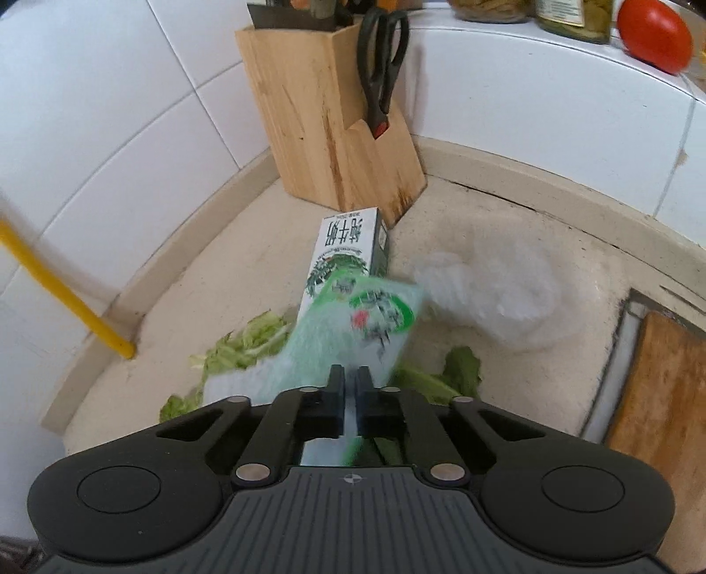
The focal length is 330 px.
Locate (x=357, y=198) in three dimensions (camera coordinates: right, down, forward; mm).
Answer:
(3, -97, 305)

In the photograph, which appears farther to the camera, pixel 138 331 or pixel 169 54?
pixel 138 331

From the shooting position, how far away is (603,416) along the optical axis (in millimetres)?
165

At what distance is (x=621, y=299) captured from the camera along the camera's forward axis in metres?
0.208

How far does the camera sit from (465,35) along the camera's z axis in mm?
197

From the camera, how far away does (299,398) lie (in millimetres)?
91

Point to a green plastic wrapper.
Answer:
(366, 326)

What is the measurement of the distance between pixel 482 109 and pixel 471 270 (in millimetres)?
161

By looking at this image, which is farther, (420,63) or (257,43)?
(420,63)

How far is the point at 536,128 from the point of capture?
226mm

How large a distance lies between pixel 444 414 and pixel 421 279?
0.156 metres

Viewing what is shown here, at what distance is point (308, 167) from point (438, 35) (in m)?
0.183

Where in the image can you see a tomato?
(652, 35)

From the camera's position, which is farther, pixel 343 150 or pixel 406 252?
pixel 406 252

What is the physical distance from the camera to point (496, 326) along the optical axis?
20.4cm

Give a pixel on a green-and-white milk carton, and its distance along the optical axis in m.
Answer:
(348, 251), 0.252 m

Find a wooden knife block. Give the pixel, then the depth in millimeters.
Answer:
[326,123], 241 millimeters

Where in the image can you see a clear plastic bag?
(498,291)

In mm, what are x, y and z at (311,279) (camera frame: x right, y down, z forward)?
(-33, -15, 250)

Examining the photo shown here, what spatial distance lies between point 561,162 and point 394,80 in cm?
16.3

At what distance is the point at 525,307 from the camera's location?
0.194 metres

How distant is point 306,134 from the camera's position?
267mm
